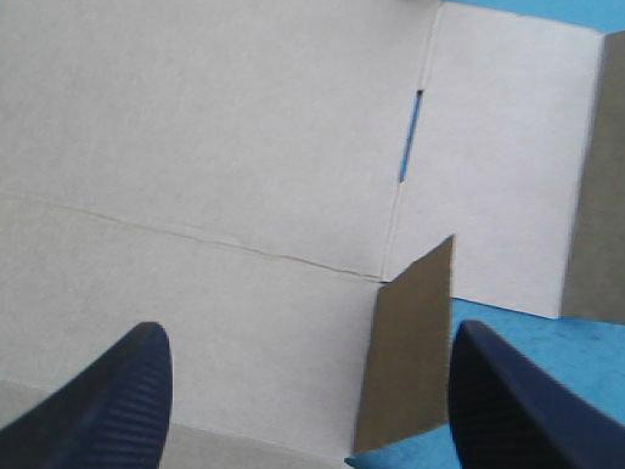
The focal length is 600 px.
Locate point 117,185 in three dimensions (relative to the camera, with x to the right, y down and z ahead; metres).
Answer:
(-0.118, -0.030, 0.362)

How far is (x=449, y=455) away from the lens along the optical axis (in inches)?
13.58

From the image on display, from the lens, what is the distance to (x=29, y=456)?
0.075 meters

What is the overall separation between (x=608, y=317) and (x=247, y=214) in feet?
0.687

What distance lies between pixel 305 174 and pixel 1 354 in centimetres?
20.2

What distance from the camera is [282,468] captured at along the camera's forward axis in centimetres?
33.9

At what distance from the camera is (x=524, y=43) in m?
0.383

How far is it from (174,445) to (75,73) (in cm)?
23.2

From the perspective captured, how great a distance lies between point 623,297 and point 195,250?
239 millimetres

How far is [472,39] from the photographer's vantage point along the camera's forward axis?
383 mm

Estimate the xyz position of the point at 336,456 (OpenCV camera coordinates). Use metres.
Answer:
(0.013, 0.123, 0.341)

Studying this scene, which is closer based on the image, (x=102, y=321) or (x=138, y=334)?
(x=138, y=334)

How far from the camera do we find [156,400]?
11.1 cm

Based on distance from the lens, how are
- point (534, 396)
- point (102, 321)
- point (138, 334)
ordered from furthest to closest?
point (102, 321) > point (138, 334) > point (534, 396)

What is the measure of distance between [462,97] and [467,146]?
32 millimetres

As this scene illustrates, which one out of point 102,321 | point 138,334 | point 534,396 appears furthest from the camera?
point 102,321

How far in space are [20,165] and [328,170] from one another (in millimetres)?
187

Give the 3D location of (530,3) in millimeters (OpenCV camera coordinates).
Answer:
(141, -150, 389)

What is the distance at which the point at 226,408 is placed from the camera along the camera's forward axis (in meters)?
0.343

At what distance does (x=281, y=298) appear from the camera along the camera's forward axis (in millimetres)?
354

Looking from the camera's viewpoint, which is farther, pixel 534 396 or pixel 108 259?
pixel 108 259

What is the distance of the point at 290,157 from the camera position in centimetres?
36.8

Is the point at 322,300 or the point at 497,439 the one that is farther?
the point at 322,300
